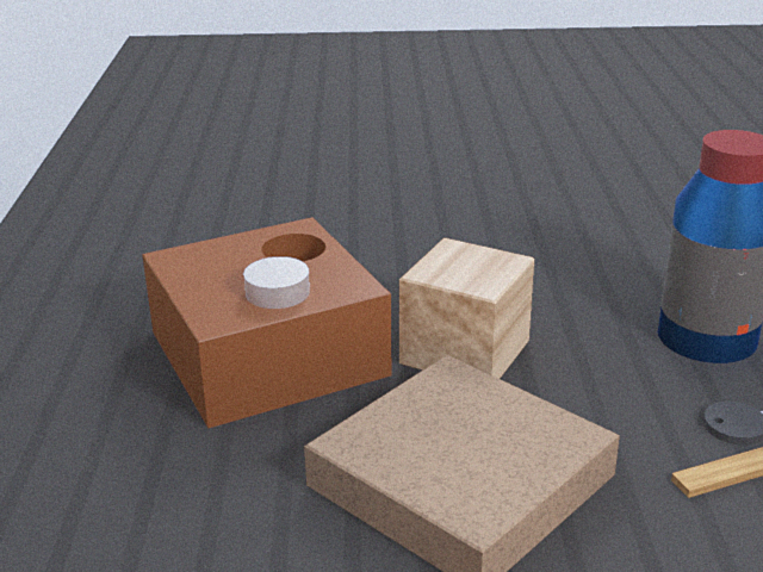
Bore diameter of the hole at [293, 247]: 3.0 cm
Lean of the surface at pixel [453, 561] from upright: 0 deg
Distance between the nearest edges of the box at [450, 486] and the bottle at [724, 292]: 9.5 cm
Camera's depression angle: 29 deg
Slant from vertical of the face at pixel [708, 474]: 90 deg
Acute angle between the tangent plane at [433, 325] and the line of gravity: 0 deg
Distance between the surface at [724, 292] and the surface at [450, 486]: 16.7 cm
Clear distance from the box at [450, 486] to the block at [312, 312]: 2.7 cm
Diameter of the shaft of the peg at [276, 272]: 2.7 cm
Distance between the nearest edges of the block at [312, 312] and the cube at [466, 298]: 0.7 cm
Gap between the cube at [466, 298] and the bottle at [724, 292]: 6.2 cm
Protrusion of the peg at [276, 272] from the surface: 1.0 cm
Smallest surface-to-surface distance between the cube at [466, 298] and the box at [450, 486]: 1.0 cm
